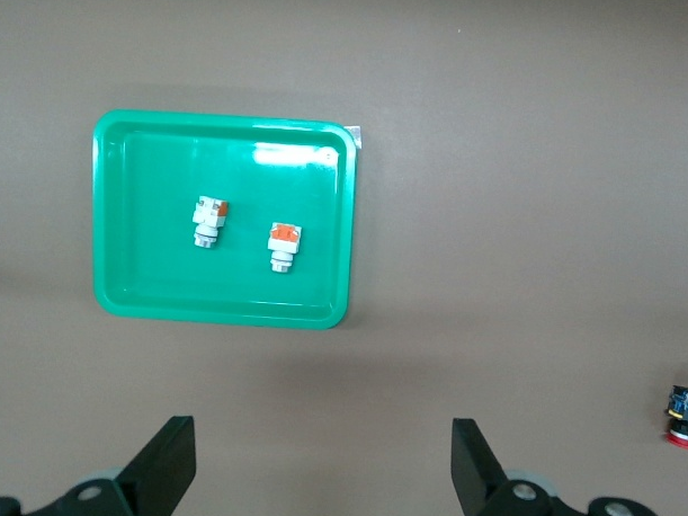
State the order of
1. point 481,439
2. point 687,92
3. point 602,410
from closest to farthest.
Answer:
point 481,439 → point 687,92 → point 602,410

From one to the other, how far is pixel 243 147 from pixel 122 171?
163mm

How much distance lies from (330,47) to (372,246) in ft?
0.838

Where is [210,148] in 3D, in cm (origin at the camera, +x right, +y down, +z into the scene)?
(-17.4, -14.2, 57.0)

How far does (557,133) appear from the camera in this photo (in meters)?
0.550

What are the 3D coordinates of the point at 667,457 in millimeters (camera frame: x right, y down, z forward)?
(463, 286, 607)

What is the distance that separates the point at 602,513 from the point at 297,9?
589 millimetres

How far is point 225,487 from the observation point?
2.099 ft

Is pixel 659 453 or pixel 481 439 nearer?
pixel 481 439

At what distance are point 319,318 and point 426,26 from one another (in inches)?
15.37

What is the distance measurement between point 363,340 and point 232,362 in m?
0.185

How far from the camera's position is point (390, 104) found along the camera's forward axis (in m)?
0.554

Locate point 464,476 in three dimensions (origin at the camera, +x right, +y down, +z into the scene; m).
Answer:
(0.036, 0.066, 0.130)

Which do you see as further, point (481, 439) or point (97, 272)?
point (97, 272)

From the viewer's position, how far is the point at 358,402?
2.009 feet

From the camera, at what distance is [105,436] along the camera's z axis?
0.635 metres

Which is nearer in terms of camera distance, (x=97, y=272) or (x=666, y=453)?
(x=97, y=272)

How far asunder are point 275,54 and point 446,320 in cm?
41.1

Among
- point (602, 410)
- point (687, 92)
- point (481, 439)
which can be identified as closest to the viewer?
point (481, 439)

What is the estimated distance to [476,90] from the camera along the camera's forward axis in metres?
0.547

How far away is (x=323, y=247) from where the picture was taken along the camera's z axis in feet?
1.912

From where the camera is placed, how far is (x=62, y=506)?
100 millimetres

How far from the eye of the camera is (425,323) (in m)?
0.592
